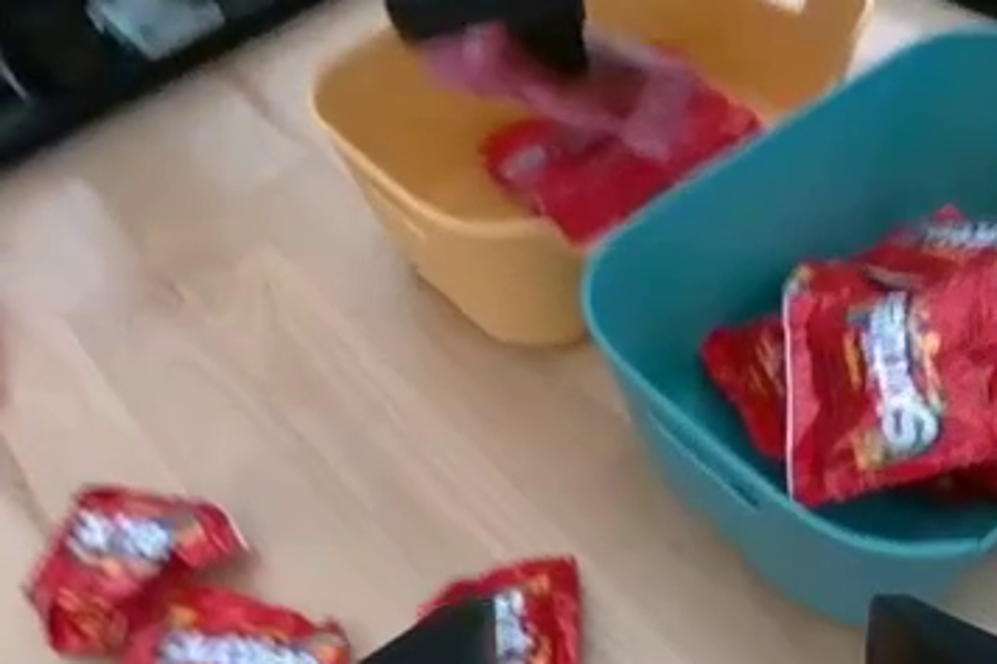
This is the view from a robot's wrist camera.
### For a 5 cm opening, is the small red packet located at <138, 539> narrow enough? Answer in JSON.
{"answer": false}

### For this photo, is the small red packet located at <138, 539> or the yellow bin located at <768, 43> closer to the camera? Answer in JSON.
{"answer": "small red packet"}

